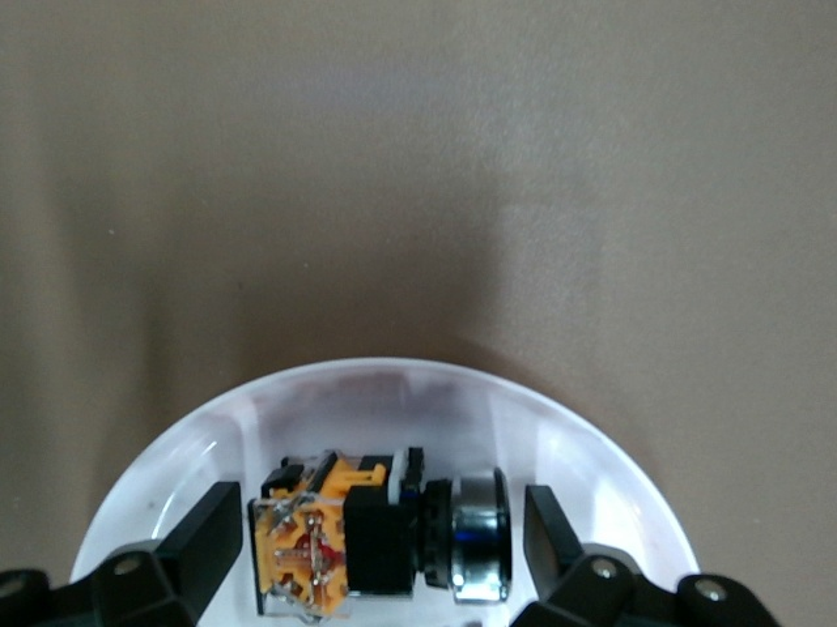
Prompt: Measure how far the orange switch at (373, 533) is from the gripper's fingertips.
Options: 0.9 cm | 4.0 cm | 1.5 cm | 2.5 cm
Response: 4.0 cm

